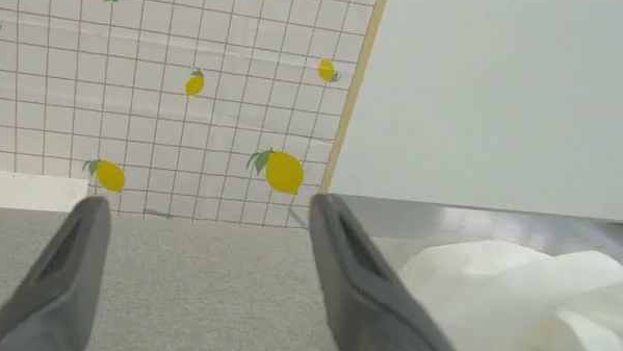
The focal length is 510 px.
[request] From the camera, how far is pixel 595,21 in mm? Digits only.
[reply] 1238
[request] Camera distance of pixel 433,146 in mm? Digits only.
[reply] 1261
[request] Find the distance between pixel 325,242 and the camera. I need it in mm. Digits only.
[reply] 103
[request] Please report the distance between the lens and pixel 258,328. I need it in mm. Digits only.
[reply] 335
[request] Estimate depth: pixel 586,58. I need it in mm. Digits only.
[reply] 1277
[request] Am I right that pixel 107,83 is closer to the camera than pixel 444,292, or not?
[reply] no
